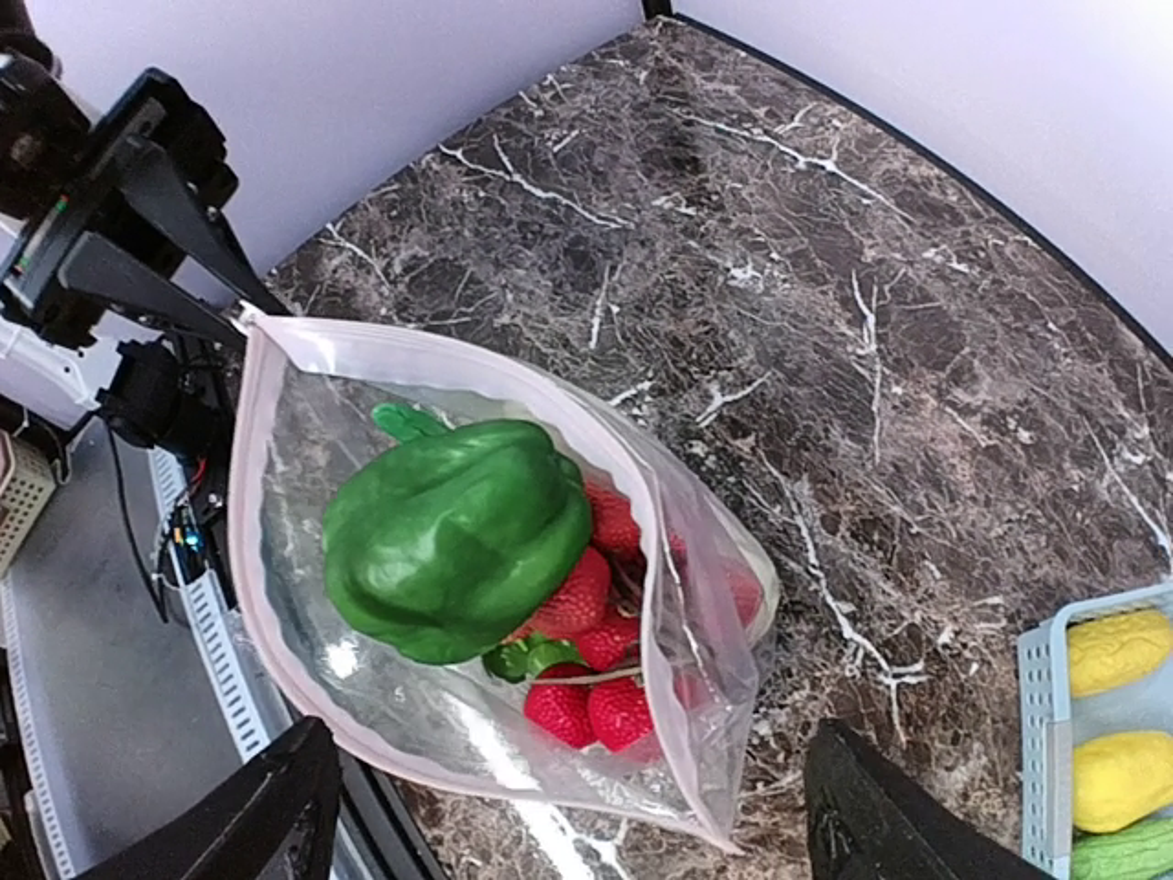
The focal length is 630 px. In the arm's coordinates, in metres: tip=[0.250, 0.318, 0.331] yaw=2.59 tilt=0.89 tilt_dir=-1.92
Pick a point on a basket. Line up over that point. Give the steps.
Basket: at (1052, 741)
Going straight down, the gripper lands at: (654, 730)
Error right in the image ≈ 0.211 m
Error up in the image ≈ -0.040 m
Image right, in the arm's axes = (cos(yaw), sin(yaw)) = (cos(2.59), sin(2.59)) = (-0.852, 0.524)
Image up, in the arm's axes = (-sin(yaw), cos(yaw)) = (-0.524, -0.852)
Move = error right × image right + error up × image up = 0.211 × (-0.852, 0.524) + (-0.040) × (-0.524, -0.852) = (-0.159, 0.145) m
Target = tip + move = (0.250, 0.318) + (-0.159, 0.145) = (0.091, 0.463) m
Length of the move = √((-0.159)² + 0.145²) = 0.215 m
Already lined up (within 0.02 m)? 0.215 ≥ 0.02, so no
